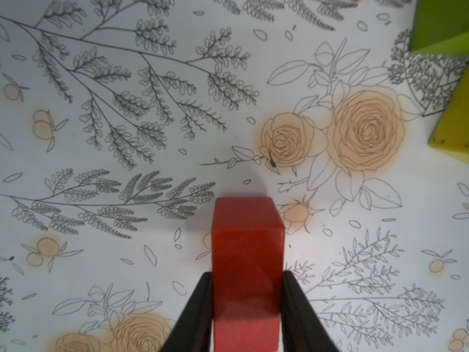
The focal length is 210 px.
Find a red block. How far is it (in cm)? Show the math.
Pixel: (248, 228)
Endpoints: (212, 274), (282, 274)
Span in pixels = 282 - 212 = 70 px
Real span ≈ 2.8 cm
Depth = focal length · real span / span in pixels = 210 · 2.8 / 70 = 8.4 cm
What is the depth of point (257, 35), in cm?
10.0
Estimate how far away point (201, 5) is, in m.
0.097
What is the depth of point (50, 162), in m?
0.110
